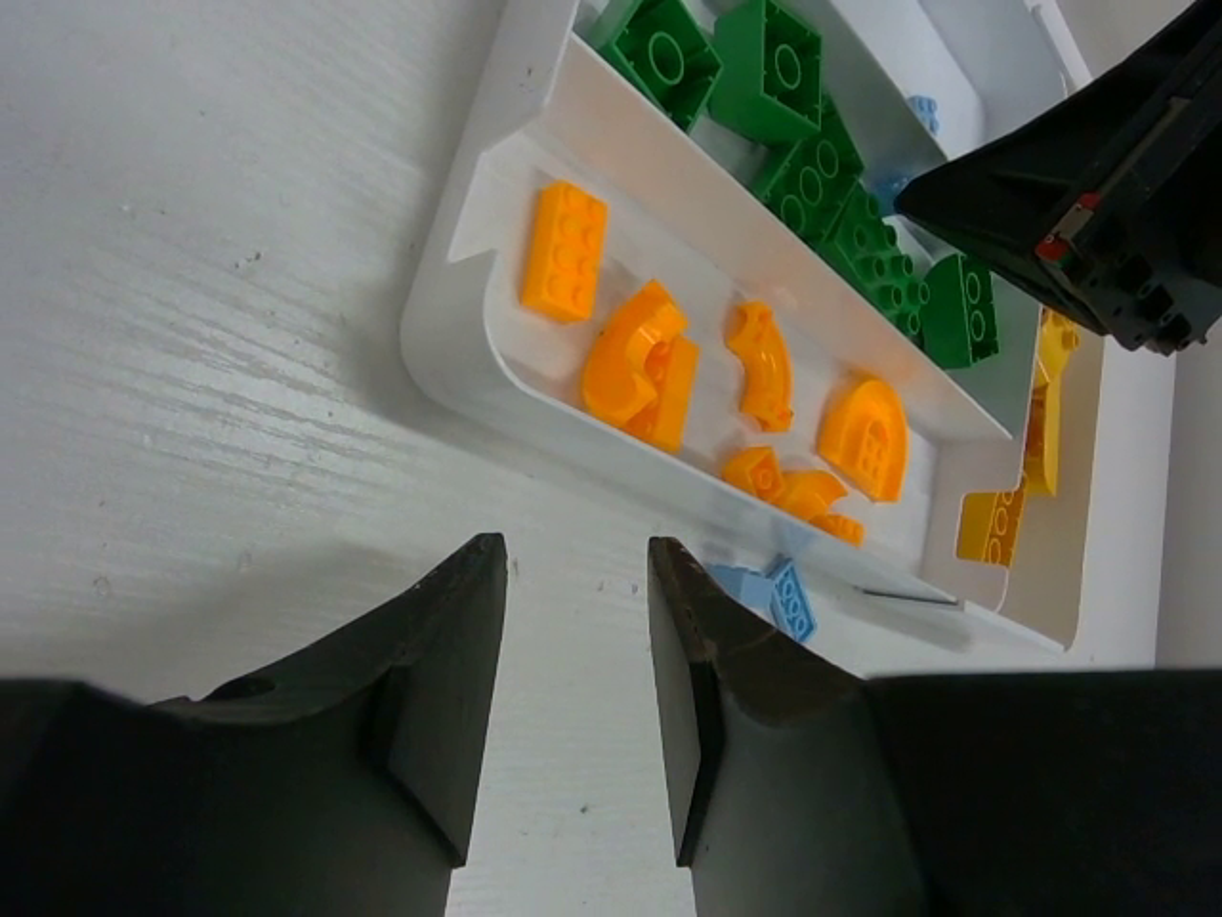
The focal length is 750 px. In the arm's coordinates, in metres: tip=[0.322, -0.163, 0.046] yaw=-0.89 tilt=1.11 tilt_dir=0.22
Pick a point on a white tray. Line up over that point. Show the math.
White tray: at (457, 323)
Spot straight below the gripper: (469, 542)
Offset right in the image ≈ -0.020 m
Offset up in the image ≈ 0.046 m
Image right, in the arm's axes = (cos(yaw), sin(yaw)) = (cos(-0.89), sin(-0.89)) = (0.629, -0.777)
Image up, in the arm's axes = (-sin(yaw), cos(yaw)) = (0.777, 0.629)
Move = offset right × image right + offset up × image up = -0.020 × (0.629, -0.777) + 0.046 × (0.777, 0.629) = (0.023, 0.044) m
New position = tip + move = (0.322, -0.163) + (0.023, 0.044) = (0.345, -0.119) m
Length of the move = √(0.023² + 0.044²) = 0.050 m
Already lined up (within 0.02 m)? 0.050 ≥ 0.02, so no
